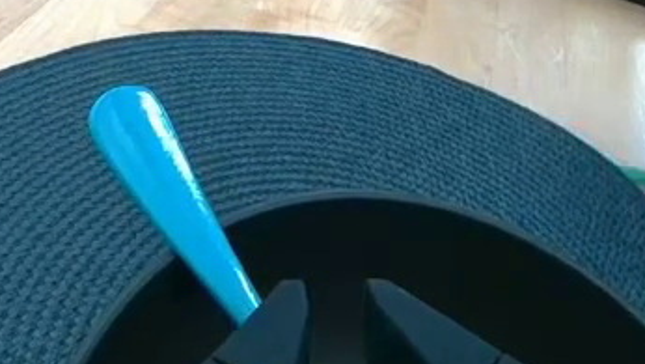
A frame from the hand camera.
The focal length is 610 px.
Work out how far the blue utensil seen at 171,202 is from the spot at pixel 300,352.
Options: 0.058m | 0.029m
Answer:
0.058m
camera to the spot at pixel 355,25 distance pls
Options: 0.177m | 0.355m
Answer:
0.355m
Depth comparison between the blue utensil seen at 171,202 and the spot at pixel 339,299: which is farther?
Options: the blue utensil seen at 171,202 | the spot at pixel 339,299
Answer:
the spot at pixel 339,299
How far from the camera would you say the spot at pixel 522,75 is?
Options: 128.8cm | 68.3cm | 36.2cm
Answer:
36.2cm
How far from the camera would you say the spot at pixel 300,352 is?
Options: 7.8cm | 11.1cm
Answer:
7.8cm
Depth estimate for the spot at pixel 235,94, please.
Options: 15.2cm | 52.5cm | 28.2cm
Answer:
28.2cm
